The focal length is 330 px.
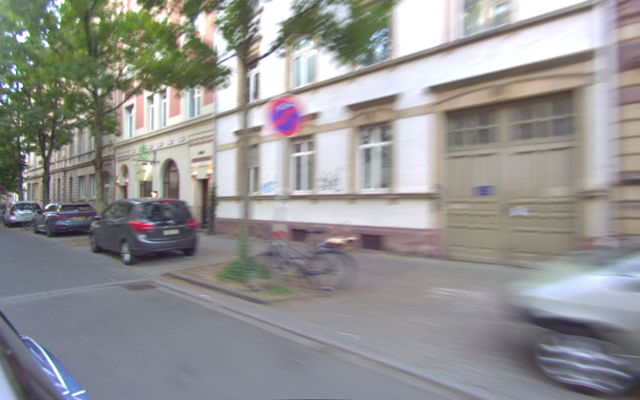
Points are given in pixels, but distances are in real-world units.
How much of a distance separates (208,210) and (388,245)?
8.47 metres

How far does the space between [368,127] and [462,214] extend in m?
3.36

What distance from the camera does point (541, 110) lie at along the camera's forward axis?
776cm

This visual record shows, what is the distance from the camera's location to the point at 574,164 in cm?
631

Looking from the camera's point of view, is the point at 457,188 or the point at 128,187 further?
the point at 128,187

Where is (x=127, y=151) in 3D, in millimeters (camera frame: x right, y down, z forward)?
(-11402, -2782, 20227)

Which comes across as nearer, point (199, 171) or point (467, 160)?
point (467, 160)

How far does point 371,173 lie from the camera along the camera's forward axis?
9.45 metres

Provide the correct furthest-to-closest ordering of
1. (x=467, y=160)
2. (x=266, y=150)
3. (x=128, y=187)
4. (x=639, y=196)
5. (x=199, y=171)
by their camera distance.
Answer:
(x=128, y=187) → (x=199, y=171) → (x=266, y=150) → (x=467, y=160) → (x=639, y=196)

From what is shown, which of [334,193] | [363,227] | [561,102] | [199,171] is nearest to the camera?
[561,102]

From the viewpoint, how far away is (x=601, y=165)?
590cm

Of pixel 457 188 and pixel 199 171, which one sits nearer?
pixel 457 188

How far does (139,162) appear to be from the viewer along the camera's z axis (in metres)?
19.0

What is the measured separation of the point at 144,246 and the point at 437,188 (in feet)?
22.8

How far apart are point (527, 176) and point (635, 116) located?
1.84m

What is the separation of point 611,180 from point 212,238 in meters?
11.5

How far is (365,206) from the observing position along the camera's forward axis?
9.08 m

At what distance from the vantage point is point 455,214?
7728 millimetres

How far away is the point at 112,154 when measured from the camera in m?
21.6

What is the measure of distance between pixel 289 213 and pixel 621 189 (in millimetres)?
8091

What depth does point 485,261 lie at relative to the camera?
23.6 ft

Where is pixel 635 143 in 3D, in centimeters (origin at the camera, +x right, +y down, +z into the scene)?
(531, -88, 550)

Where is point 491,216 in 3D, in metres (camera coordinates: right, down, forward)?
(3.82, 0.36, 7.22)
